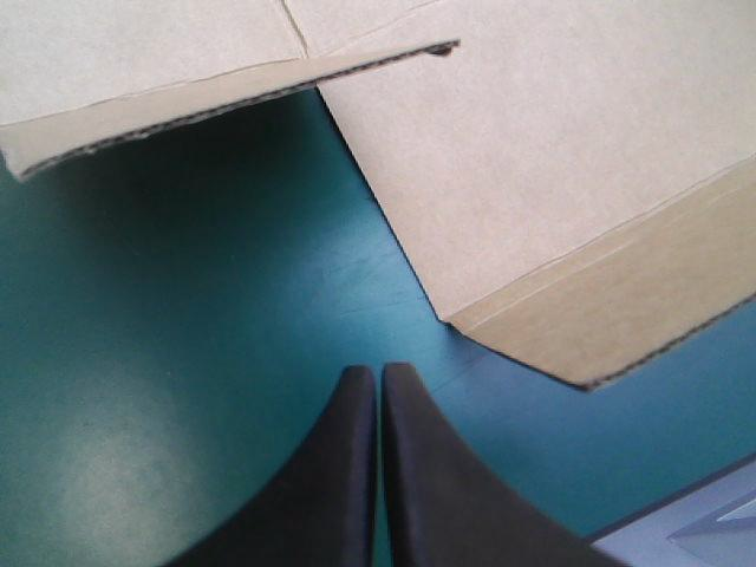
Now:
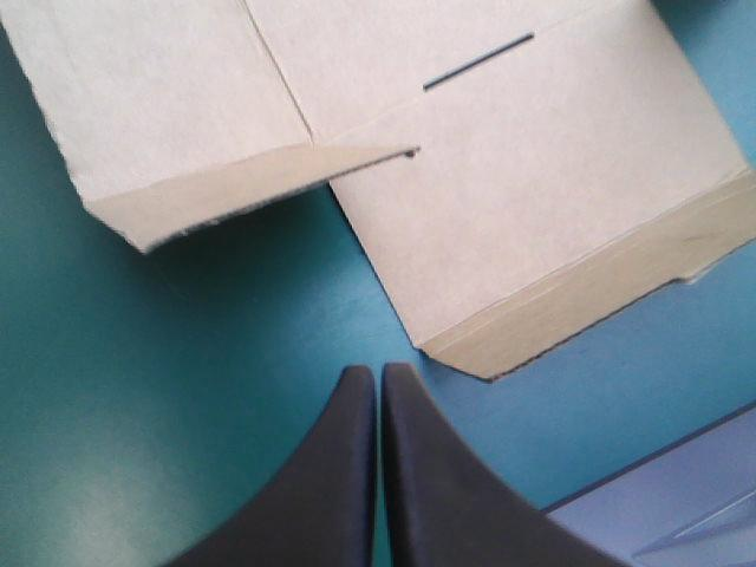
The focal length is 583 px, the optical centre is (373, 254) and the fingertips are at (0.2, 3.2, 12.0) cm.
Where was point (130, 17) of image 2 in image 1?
out of view
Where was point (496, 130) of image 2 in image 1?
[547, 42]
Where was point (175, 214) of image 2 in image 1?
[91, 129]
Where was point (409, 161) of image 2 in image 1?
[436, 64]
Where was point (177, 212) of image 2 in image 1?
[97, 127]
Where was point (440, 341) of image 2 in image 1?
[474, 314]
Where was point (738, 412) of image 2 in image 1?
out of view
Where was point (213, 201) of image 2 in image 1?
[153, 112]
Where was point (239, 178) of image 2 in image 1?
[200, 91]
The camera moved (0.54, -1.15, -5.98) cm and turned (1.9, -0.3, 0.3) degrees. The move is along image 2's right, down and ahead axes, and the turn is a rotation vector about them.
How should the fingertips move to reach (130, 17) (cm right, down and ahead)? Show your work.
In image 1: out of view, so can't triangulate
Depth: about 27.2 cm
Right of the camera: about -11.2 cm
Down from the camera: about -10.9 cm
Offset = (right, down, depth) - fingertips = (-11.2, -10.9, 27.2) - (0.2, 3.2, 12.0) = (-11.4, -14.1, 15.2) cm
Between the fingers? no
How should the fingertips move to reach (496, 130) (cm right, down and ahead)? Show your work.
In image 1: (547, 42)
Lens distortion: small
Corrected for the turn = (547, 42) rotated by (-1.9, 0.3, -0.3) degrees = (547, 62)
Parallax in y = 62 - 130 = -68 px
Pixels from centre = 62 - 254 = -192 px
Depth = (focal length * move down - pixels from centre * move ahead) / parallax = (583 * (-1.15) - (-192) * (-5.98)) / (-68) = (-670.45 - 1148.16) / (-68) = -1818.61 / (-68) = 26.7 cm
Right of the camera = (x - centre x) * depth / focal length = (496 - 373) * 26.7 / 583 = 5.6 cm
Down from the camera = (y - centre y) * depth / focal length = (130 - 254) * 26.7 / 583 = -5.7 cm
Offset = (right, down, depth) - fingertips = (5.6, -5.7, 26.7) - (0.2, 3.2, 12.0) = (5.4, -8.9, 14.7) cm
Between the fingers? no
